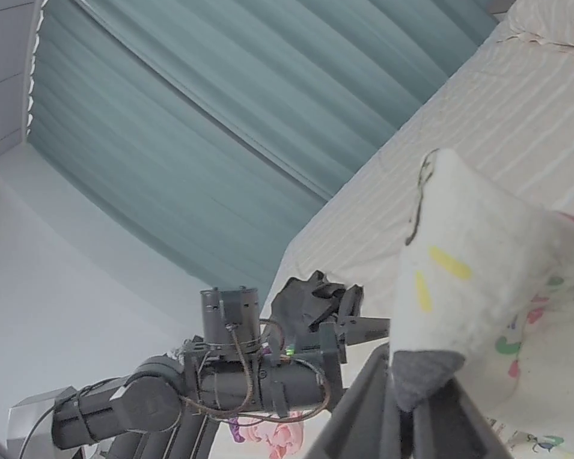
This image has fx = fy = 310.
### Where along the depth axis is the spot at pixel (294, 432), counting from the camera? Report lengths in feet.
around 2.0 feet

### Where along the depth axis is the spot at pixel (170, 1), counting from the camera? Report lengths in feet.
around 5.0 feet

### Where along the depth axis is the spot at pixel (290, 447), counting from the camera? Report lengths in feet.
around 2.0 feet

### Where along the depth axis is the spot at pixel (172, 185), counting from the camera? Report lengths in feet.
around 7.6 feet

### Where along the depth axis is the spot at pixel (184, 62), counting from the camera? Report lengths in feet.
around 5.6 feet

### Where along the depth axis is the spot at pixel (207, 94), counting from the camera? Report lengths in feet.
around 5.9 feet

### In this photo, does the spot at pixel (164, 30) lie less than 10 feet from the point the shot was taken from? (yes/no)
yes

